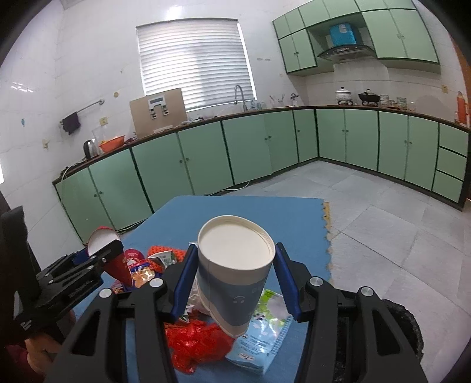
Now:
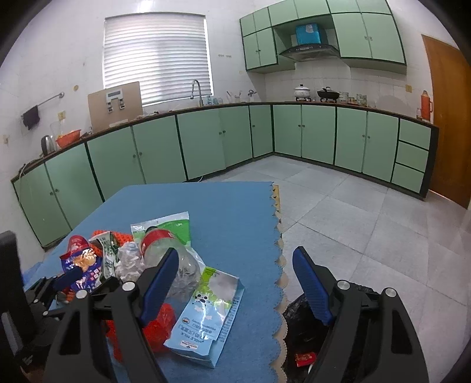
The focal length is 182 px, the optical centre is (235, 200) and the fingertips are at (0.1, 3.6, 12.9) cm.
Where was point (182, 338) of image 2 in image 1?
[240, 351]
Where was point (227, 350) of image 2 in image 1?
[276, 361]
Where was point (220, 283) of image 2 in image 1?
[278, 304]
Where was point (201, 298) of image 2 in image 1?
[259, 316]
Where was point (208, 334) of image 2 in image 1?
[263, 348]
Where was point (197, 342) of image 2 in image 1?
[253, 354]
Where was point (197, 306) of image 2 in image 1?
[255, 323]
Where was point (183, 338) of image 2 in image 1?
[242, 351]
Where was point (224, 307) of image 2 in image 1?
[278, 325]
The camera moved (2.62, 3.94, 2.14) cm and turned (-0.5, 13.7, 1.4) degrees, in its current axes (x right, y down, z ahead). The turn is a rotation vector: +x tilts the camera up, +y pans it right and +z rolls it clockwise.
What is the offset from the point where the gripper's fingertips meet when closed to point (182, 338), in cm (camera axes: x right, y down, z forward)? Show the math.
Same point in image 1: (240, 351)
Lens distortion: too large to triangulate
Estimated depth: about 13.9 cm
Right of the camera: about -5.5 cm
Down from the camera: about 14.0 cm
Offset = (right, down, depth) - fingertips = (-5.5, 14.0, 13.9) - (0.1, 3.6, 12.9) = (-5.6, 10.4, 1.0) cm
If I closed now, would that point be between the fingertips? no
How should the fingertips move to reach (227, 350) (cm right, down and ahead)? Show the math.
Same point in image 1: (276, 361)
Lens distortion: too large to triangulate
Estimated depth: about 14.3 cm
Right of the camera: about -0.9 cm
Down from the camera: about 15.8 cm
Offset = (right, down, depth) - fingertips = (-0.9, 15.8, 14.3) - (0.1, 3.6, 12.9) = (-1.0, 12.2, 1.4) cm
If I closed now, would that point be between the fingertips? no
